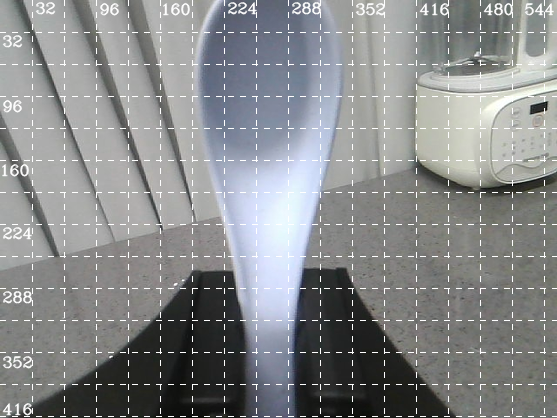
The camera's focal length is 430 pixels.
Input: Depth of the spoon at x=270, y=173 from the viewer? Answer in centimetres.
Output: 10.8
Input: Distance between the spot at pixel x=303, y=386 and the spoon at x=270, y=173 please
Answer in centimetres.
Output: 4.9
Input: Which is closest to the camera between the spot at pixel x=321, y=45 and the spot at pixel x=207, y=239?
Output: spot at pixel x=321, y=45
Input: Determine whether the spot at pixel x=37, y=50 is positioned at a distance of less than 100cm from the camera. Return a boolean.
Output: true
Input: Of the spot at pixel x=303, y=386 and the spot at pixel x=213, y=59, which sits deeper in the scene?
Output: spot at pixel x=213, y=59
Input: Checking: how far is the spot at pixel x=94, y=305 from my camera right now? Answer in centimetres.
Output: 59.2
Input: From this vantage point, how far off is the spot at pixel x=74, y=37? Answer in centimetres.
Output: 63.0
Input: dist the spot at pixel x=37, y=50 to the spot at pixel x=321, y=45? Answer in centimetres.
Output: 64.8
